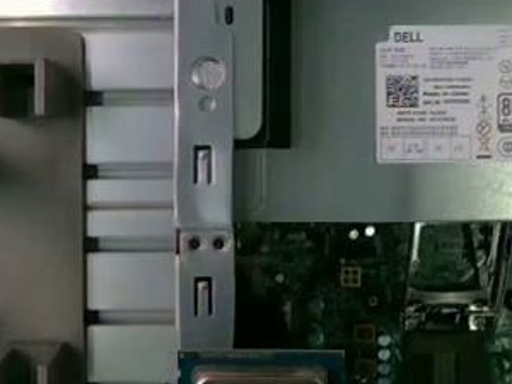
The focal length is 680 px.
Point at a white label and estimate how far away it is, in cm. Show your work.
Position in the image: (466, 93)
Edge pixels: (500, 26), (500, 161)
Span in the image = 161 - 26 = 135 px
Physical span ≈ 4.2 cm
Distance from the camera = focal length × physical span / span in the image = 680 × 4.2 / 135 = 21.2 cm
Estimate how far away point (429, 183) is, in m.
0.209
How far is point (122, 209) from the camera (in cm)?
36.7
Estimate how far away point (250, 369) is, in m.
0.149
